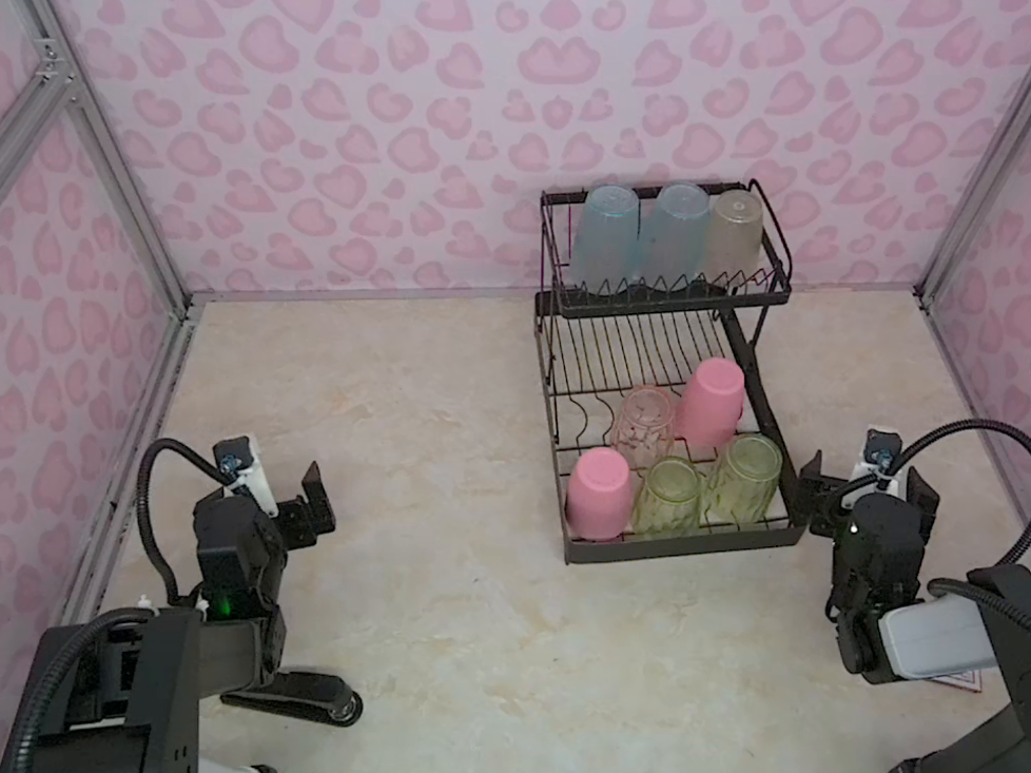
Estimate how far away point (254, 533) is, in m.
0.720
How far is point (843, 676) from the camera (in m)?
0.865
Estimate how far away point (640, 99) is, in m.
1.023
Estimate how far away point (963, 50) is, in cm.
96.7
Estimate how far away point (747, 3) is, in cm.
93.4
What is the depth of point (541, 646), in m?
0.885
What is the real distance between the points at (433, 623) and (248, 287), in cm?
63.7
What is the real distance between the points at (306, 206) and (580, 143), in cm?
40.2
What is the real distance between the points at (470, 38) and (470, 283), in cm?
39.9
